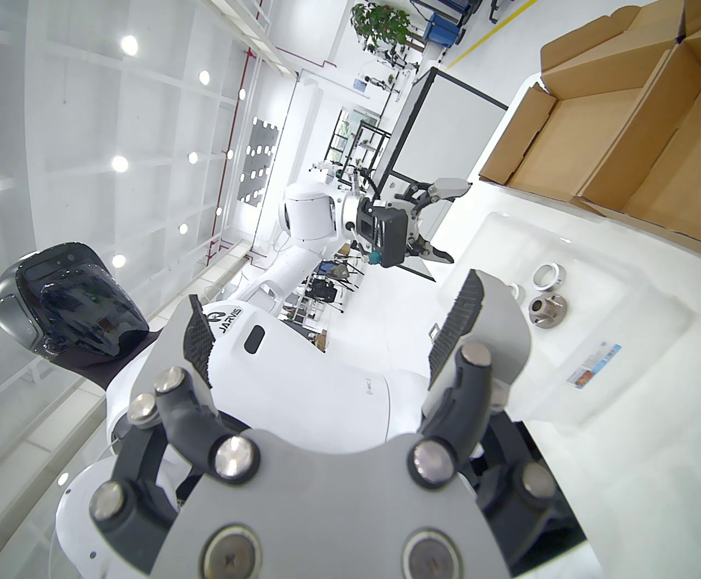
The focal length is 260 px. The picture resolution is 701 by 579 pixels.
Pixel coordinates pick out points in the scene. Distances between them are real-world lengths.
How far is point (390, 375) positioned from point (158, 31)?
5.152 metres

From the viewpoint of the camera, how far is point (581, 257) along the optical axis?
1.184 feet

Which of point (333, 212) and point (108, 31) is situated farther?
point (108, 31)

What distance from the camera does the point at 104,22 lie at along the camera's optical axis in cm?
261.2

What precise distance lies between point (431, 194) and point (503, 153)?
38.4cm

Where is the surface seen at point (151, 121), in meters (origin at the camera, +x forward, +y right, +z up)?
(3.835, -2.742, 2.407)

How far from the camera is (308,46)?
5411mm

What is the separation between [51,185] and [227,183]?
3646 millimetres

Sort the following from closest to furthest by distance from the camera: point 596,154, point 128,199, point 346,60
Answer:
point 596,154, point 128,199, point 346,60

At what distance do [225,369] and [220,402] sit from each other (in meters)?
0.044

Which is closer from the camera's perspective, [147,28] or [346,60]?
[147,28]

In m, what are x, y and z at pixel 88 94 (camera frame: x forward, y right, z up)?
(2.838, -2.846, 2.182)

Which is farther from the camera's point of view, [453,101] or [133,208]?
[133,208]

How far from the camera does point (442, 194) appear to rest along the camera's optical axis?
344 mm

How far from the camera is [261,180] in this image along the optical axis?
631.4 centimetres

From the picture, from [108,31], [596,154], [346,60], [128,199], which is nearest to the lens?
[596,154]

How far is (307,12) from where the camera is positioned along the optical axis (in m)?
5.084

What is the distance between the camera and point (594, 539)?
0.753ft

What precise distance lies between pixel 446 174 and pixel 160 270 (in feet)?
19.281

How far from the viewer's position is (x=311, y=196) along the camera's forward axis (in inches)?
16.02

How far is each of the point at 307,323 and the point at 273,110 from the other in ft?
15.971

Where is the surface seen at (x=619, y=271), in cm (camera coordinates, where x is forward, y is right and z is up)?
(30.2, 36.0, 1.4)

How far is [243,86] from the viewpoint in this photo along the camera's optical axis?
556.4 centimetres
